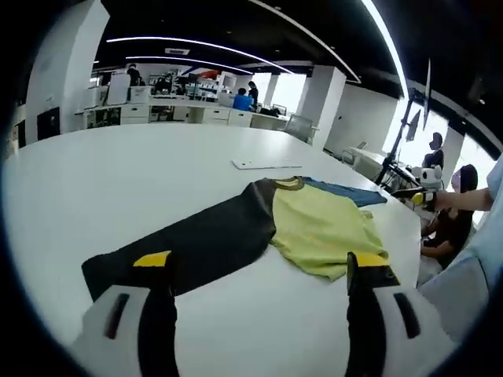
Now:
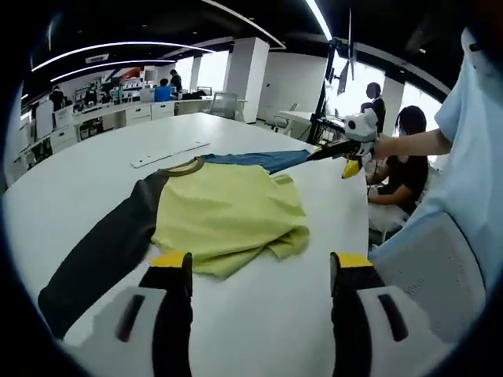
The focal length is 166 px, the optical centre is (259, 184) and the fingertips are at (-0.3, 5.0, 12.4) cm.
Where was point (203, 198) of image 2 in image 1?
[309, 214]
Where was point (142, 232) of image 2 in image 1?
[266, 231]
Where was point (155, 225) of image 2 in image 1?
[275, 228]
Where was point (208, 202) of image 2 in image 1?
[314, 218]
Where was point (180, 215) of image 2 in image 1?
[294, 224]
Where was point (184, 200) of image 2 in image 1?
[294, 212]
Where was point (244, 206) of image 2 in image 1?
[342, 228]
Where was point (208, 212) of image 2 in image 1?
[316, 227]
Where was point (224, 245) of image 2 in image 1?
[332, 256]
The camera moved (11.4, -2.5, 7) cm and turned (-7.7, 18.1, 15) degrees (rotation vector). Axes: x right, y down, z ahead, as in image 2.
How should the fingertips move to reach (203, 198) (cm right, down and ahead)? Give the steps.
In image 1: (309, 214)
Lens distortion: too large to triangulate
Depth by eye: about 28.9 cm
Right of the camera: about -10.2 cm
Down from the camera: about 2.6 cm
From the fingertips = (right, down, depth) - fingertips = (-10.2, 2.6, 28.9) - (-0.3, 5.0, 12.4) = (-9.9, -2.4, 16.5) cm
Between the fingers? no
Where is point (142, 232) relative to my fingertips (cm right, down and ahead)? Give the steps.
In image 1: (266, 231)
Lens distortion: too large to triangulate
Depth by eye: about 20.0 cm
Right of the camera: about -17.9 cm
Down from the camera: about 7.3 cm
From the fingertips = (right, down, depth) - fingertips = (-17.9, 7.3, 20.0) - (-0.3, 5.0, 12.4) = (-17.6, 2.3, 7.6) cm
Between the fingers? no
